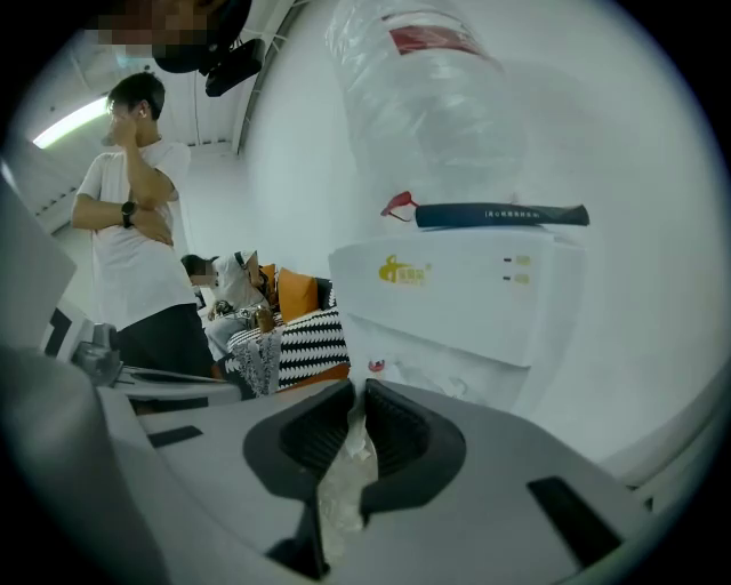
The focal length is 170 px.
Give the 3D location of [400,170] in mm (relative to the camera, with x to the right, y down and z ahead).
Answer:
(43, -143, 173)

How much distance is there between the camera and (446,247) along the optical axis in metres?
0.124

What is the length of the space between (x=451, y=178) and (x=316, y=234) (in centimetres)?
89.3

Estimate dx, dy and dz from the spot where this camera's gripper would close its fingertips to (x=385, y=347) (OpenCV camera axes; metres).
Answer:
(0.043, 0.037, 0.170)

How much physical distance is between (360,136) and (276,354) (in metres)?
0.639

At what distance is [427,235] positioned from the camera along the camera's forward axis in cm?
13.3

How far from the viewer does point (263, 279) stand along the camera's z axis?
4.362ft

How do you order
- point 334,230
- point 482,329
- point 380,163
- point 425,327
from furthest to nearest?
point 334,230 → point 380,163 → point 425,327 → point 482,329

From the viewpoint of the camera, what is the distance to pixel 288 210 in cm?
113.8

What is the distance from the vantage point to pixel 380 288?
7.53 inches

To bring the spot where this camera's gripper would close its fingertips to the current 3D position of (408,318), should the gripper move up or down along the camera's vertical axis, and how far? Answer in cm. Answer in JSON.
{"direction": "up", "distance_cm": 2.8}

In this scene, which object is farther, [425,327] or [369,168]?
[369,168]

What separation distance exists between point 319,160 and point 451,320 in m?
0.941

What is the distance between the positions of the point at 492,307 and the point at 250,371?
0.658 meters

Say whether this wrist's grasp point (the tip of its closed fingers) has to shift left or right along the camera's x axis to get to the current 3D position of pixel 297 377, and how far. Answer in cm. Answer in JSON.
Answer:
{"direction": "left", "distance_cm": 24.1}

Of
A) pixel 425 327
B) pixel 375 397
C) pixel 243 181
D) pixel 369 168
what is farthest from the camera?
pixel 243 181

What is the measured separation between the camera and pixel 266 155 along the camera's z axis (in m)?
1.223

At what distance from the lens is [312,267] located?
1110mm

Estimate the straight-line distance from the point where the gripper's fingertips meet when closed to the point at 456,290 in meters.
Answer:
0.100

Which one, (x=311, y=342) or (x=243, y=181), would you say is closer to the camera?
(x=311, y=342)

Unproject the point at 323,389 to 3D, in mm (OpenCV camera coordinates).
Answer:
(-23, 54, 89)

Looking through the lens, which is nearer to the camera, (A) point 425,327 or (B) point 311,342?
(A) point 425,327

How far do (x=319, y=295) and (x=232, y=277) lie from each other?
82.4 cm

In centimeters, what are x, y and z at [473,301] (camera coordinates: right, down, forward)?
(8.4, 0.6, 11.9)

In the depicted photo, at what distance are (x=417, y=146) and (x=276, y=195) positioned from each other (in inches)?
58.71

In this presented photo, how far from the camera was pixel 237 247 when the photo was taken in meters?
2.073

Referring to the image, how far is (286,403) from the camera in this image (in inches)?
2.63
